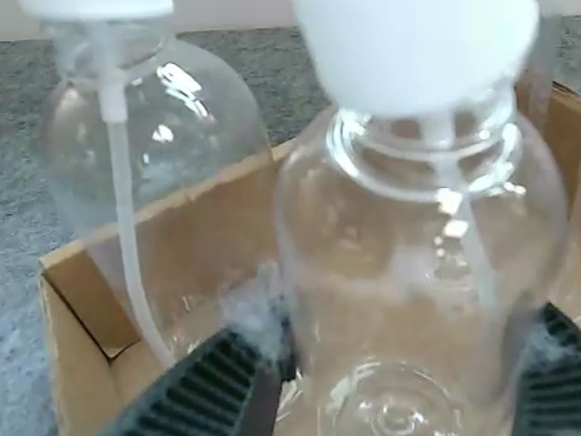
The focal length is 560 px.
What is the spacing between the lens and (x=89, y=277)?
158mm

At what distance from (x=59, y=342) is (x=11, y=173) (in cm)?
15.4

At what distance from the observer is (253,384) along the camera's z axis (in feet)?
0.339

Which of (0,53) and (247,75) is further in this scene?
(0,53)

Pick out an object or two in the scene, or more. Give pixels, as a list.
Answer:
- clear held bottle (416, 283)

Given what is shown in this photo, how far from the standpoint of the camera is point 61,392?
12.5cm

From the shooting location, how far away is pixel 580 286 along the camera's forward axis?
160 millimetres

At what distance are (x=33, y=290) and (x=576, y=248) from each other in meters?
0.184

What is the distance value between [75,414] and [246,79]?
0.203m

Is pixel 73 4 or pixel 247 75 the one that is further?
pixel 247 75

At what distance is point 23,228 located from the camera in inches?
9.22

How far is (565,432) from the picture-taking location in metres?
0.073

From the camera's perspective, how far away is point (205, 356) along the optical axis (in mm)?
104

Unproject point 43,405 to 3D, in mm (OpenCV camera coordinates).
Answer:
(-73, 55, 171)

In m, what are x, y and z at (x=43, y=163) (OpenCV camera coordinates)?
(-0.114, -0.025, 0.266)

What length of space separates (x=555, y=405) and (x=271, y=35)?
11.06 inches

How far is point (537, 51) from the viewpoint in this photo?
0.842ft

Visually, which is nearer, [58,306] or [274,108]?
[58,306]
